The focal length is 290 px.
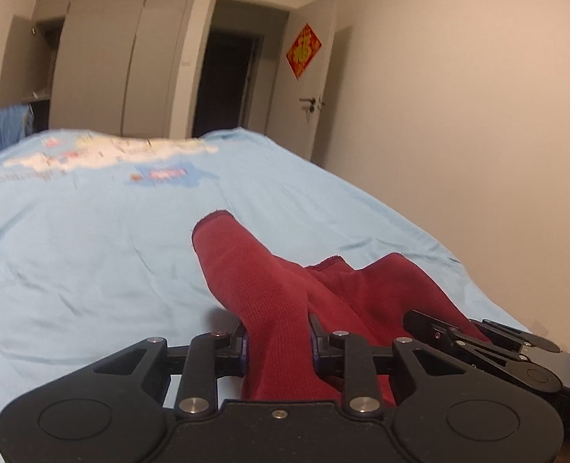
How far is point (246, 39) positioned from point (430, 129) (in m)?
3.526

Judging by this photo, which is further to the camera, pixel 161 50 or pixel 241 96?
pixel 241 96

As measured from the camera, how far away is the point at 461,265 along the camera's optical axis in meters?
0.523

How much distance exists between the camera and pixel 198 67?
241.6cm

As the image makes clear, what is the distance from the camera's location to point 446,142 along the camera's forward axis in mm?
1464

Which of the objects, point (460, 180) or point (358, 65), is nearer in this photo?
point (460, 180)

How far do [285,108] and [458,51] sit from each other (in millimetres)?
1665

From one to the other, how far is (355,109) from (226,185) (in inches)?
75.14

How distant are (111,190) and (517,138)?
5.347 feet

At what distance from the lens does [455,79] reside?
132.4 centimetres

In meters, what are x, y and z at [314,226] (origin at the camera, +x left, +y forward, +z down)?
(-0.058, 0.570, -0.009)

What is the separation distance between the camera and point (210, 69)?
3.762 meters

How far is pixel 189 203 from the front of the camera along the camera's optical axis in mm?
577

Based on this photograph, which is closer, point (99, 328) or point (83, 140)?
point (99, 328)

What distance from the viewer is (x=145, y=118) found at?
7.941ft

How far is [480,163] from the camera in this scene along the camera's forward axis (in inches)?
49.50

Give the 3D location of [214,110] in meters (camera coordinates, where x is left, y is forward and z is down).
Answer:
(1.053, 4.021, -1.832)

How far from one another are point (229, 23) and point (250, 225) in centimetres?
388.3

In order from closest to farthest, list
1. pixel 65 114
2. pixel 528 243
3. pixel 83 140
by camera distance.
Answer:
pixel 528 243
pixel 83 140
pixel 65 114

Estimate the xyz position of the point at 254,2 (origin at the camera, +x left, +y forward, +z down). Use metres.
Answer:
(0.298, 2.282, -2.355)

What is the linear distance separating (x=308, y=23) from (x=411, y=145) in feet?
4.941

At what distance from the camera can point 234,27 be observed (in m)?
3.216

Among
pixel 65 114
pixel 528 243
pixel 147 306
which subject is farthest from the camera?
pixel 65 114
